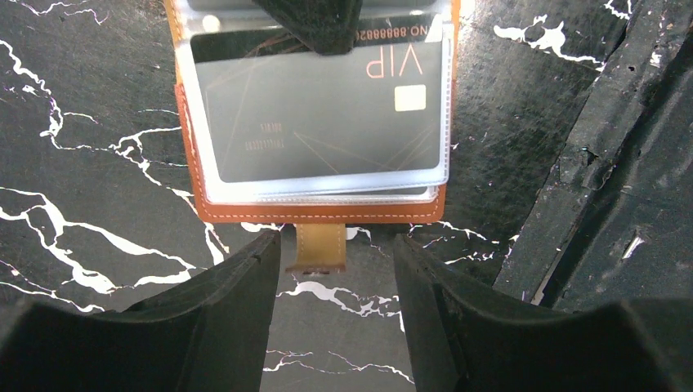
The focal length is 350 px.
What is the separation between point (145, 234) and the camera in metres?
0.16

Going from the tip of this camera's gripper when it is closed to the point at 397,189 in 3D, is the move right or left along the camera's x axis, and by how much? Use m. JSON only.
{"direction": "right", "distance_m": 0.025}

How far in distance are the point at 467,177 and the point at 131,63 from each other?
141mm

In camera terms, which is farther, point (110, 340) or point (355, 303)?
point (355, 303)

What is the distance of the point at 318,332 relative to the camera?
0.18 metres

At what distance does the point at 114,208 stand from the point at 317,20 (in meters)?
0.12

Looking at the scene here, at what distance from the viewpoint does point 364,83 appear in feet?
0.41

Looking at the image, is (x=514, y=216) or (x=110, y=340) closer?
(x=110, y=340)

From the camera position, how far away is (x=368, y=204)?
14.2cm

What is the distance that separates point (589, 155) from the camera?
14.9cm

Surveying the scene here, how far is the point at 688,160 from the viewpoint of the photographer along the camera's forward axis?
0.15 m

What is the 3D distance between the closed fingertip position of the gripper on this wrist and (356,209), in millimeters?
18

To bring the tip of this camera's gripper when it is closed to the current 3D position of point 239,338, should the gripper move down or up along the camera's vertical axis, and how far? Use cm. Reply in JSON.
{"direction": "down", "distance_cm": 1.8}

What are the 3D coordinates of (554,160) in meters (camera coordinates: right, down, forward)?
(0.088, -0.016, 0.143)

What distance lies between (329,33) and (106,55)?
90mm

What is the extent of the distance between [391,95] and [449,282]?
0.07 metres

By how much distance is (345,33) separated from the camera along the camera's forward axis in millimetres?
110

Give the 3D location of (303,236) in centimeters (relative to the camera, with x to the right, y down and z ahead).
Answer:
(-1.5, 1.5, 14.7)

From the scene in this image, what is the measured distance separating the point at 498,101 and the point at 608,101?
0.151 ft

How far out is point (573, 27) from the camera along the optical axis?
0.13 meters

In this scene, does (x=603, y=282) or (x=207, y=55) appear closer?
(x=207, y=55)

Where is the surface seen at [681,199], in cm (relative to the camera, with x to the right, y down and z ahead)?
(14.8, 0.0, 15.1)

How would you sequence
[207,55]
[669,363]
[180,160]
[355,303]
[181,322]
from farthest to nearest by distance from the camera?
[355,303], [180,160], [207,55], [181,322], [669,363]

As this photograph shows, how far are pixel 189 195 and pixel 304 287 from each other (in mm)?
67

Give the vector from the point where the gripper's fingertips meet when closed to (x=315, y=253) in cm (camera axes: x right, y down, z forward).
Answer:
(-0.8, 0.4, -0.5)

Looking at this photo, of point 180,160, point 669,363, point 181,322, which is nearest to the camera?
point 669,363

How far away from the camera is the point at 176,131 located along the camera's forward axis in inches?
5.65
